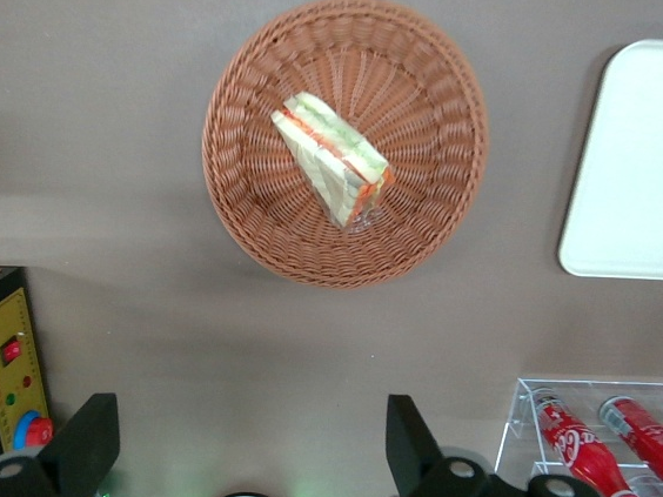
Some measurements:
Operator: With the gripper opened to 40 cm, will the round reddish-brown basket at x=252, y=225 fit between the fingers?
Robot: Yep.
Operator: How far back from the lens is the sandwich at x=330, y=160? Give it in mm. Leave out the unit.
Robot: 416
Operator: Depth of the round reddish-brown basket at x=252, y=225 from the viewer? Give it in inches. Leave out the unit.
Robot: 20.1
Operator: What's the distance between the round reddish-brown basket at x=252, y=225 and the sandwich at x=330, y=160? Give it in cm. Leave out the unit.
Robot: 13.4
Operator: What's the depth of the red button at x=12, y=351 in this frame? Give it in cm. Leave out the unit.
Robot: 53.7
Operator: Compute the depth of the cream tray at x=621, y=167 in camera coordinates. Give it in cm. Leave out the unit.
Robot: 52.3
